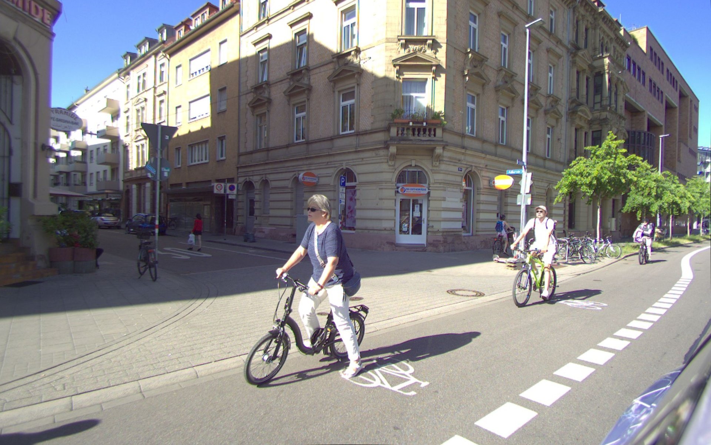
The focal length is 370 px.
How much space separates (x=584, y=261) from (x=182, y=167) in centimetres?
2762

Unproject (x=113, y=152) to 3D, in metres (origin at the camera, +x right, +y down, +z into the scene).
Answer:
(-26.53, -7.04, 41.02)

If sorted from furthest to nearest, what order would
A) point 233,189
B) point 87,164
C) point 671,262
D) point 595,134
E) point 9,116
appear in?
point 87,164
point 595,134
point 233,189
point 671,262
point 9,116

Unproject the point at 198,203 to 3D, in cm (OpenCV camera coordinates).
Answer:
(-1133, -107, 2742)

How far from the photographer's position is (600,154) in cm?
2038

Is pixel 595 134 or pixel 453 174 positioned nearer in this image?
pixel 453 174

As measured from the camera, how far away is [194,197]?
32.5m

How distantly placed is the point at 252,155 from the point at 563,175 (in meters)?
20.2

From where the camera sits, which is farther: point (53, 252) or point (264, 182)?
point (264, 182)

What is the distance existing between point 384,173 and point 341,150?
2759 millimetres

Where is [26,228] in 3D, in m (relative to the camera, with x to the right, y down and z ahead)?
(-7.49, 0.23, 8.49)

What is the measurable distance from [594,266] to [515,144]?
30.4 feet

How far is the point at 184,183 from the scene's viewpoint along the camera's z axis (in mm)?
28953

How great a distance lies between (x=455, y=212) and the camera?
1678 cm

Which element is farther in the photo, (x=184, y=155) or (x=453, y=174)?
(x=184, y=155)

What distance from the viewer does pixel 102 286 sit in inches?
298

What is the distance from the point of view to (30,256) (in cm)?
848

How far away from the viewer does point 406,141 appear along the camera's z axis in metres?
15.2

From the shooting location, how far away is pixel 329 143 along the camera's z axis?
60.6 ft

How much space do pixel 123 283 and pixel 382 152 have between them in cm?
1121

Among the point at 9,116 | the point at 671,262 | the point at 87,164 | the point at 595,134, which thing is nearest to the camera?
the point at 9,116

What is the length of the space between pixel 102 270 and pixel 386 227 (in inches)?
413

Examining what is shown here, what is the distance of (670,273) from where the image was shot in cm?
1140
